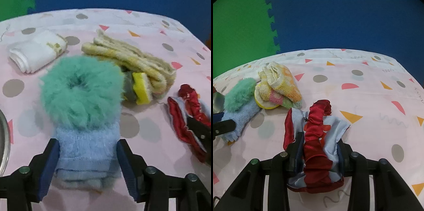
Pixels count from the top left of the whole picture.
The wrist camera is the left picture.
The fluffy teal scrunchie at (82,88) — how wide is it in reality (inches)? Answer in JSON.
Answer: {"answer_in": 2.8}
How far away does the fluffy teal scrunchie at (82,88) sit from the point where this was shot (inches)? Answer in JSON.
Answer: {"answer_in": 5.0}
